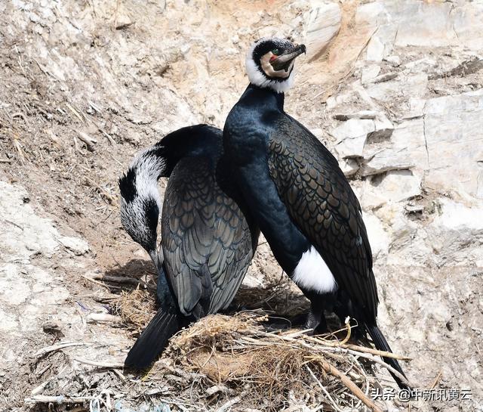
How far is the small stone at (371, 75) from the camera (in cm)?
1262.5
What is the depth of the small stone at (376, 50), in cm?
1288.3
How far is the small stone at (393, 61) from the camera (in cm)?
1272.7
